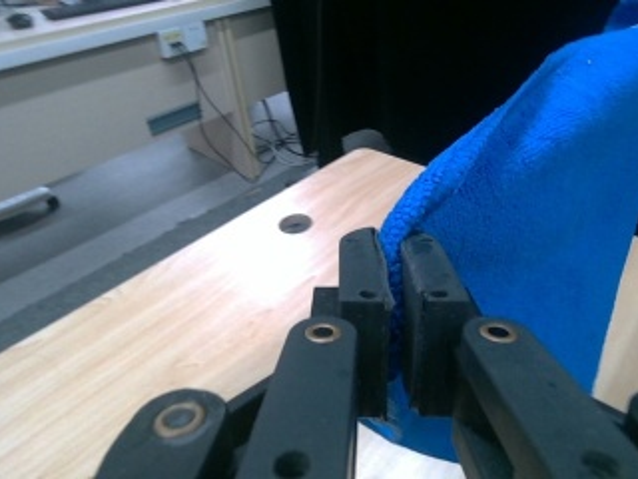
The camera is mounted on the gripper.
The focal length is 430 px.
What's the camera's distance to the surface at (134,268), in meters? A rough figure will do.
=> 1.53
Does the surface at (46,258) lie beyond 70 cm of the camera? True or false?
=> true
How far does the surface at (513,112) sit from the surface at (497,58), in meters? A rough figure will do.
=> 1.41
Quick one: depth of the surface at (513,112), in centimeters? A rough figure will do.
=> 13
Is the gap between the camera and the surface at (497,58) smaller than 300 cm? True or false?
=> true
